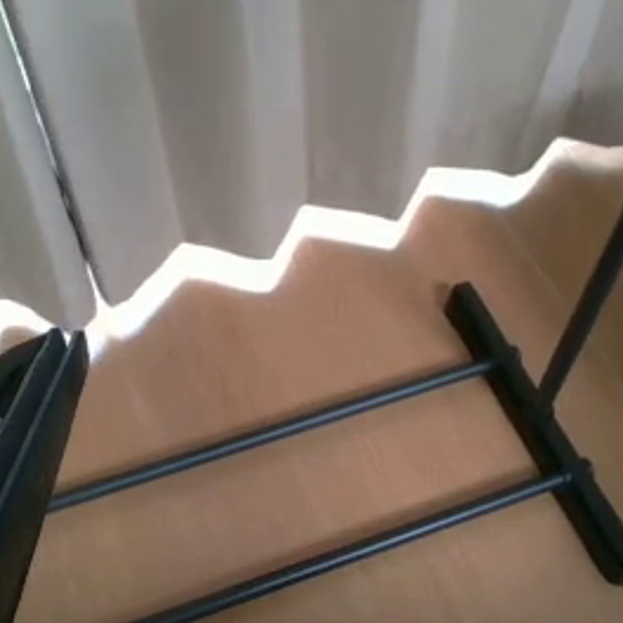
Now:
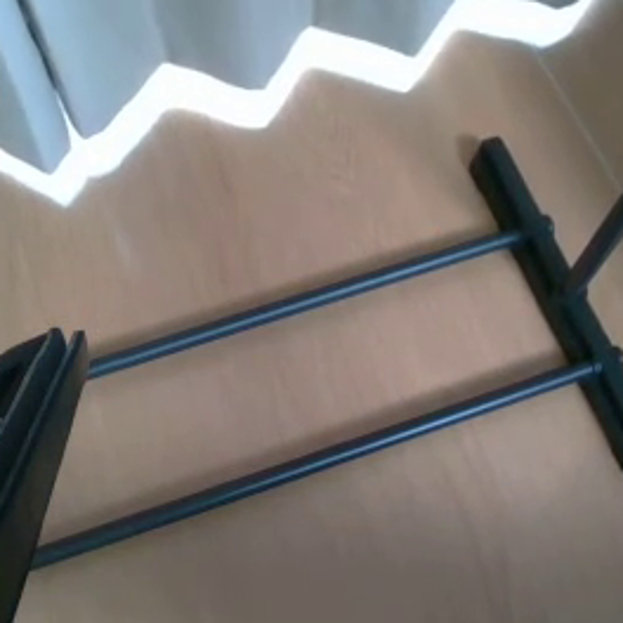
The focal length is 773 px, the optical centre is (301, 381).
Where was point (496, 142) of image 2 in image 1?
[466, 286]
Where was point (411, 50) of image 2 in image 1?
[394, 216]
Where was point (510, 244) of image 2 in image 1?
[484, 371]
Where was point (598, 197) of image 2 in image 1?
[557, 327]
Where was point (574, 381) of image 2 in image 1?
[548, 489]
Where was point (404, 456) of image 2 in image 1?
[395, 562]
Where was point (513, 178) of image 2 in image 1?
[482, 315]
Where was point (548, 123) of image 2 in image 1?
[511, 271]
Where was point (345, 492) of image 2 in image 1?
[341, 596]
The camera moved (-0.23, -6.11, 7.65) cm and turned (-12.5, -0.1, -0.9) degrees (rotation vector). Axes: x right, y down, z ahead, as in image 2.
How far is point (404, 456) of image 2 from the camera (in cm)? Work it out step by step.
Match in image 1: (395, 562)
Lens distortion: small
Without the rotation = (395, 562) rotated by (12.5, 0.1, 0.9) degrees = (392, 392)
Parallax in y = 392 - 456 = -64 px
Pixels from centre = 392 - 381 = 11 px
Depth = (focal length * move down - pixels from centre * move ahead) / parallax = (773 * (-6.11) - 11 * 7.65) / (-64) = (-4723.03 - 84.15) / (-64) = -4807.18 / (-64) = 75.1 cm
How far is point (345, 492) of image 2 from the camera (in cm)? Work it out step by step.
Match in image 1: (341, 596)
Lens distortion: small
Without the rotation = (341, 596) rotated by (12.5, 0.1, 0.9) degrees = (339, 423)
Parallax in y = 423 - 492 = -69 px
Pixels from centre = 423 - 381 = 42 px
Depth = (focal length * move down - pixels from centre * move ahead) / parallax = (773 * (-6.11) - 42 * 7.65) / (-69) = (-4723.03 - 321.3) / (-69) = -5044.33 / (-69) = 73.1 cm
